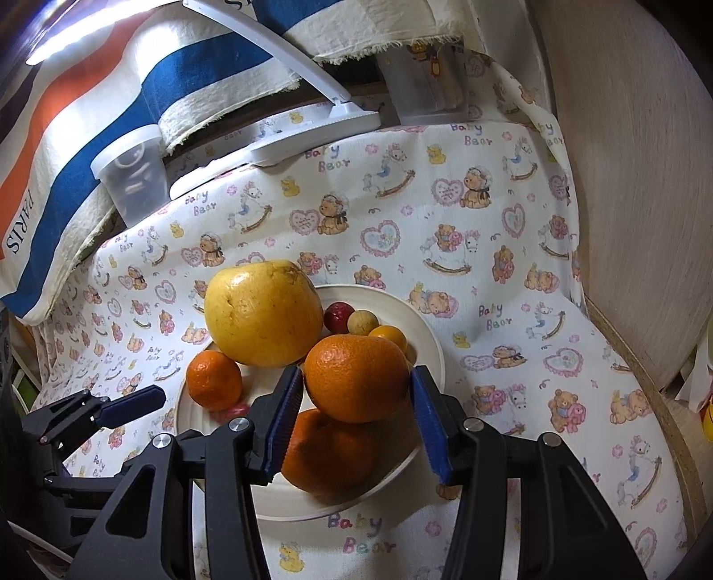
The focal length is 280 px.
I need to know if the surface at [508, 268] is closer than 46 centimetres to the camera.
yes
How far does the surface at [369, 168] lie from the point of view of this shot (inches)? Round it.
8 inches
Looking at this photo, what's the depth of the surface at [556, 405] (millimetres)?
138 millimetres
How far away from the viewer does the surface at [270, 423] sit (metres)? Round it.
0.08 metres
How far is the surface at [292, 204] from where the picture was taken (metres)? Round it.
0.23 metres
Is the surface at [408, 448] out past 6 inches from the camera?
no
